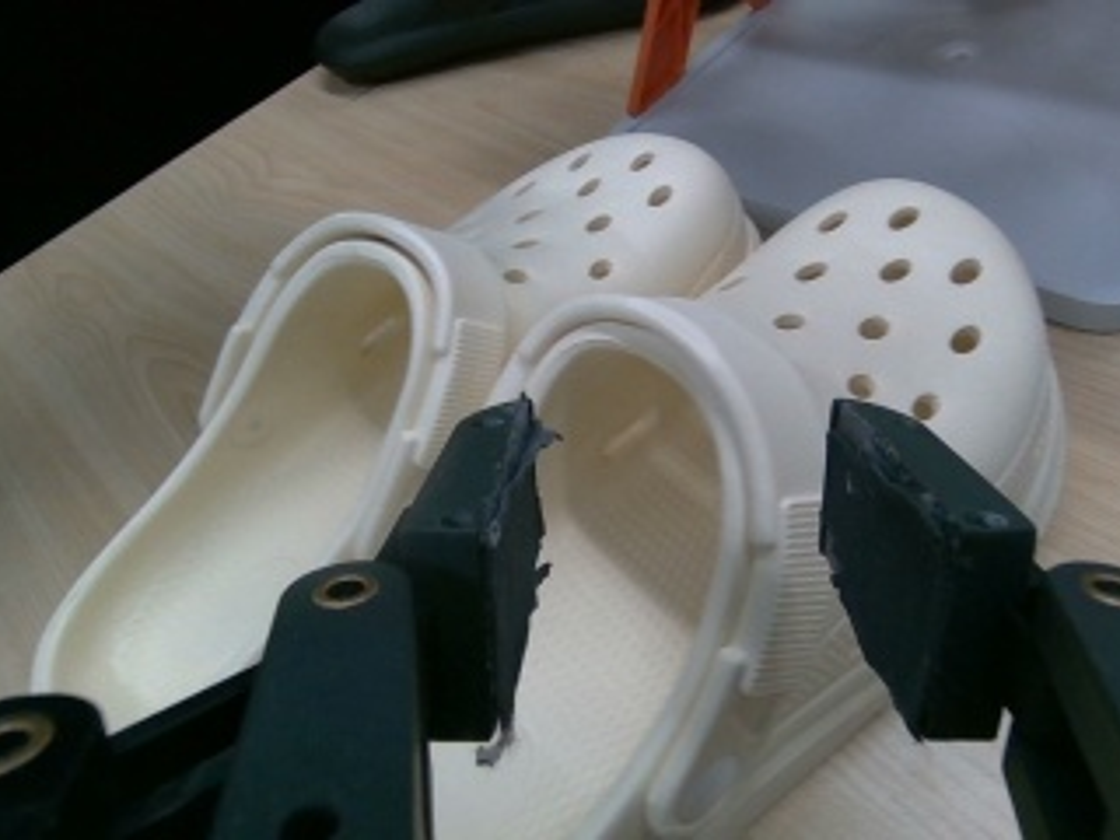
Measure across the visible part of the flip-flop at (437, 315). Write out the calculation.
Real size ≈ 23.1 cm
Edges: (43, 639), (654, 137)
Apparent size = √((654 - 43)² + (639 - 137)²) = 791 px
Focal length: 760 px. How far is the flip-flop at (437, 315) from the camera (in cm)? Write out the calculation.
Distance = focal length · real size / apparent size = 760 · 23.1 / 791 = 22.2 cm
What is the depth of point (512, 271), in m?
0.212
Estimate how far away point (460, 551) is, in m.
0.072
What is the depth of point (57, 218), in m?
0.467
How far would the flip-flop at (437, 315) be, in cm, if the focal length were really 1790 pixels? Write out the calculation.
Distance = focal length · real size / apparent size = 1790 · 23.1 / 791 = 52.3 cm
